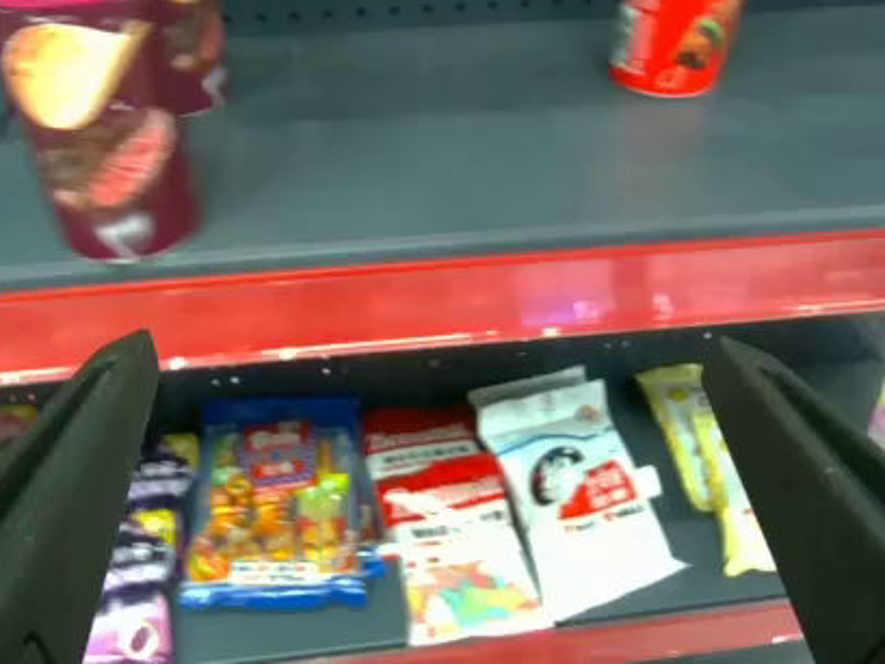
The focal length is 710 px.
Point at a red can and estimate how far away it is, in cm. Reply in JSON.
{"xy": [678, 22], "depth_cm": 40.9}
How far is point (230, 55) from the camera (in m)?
0.50
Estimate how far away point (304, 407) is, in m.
0.76
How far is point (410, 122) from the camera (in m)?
0.42
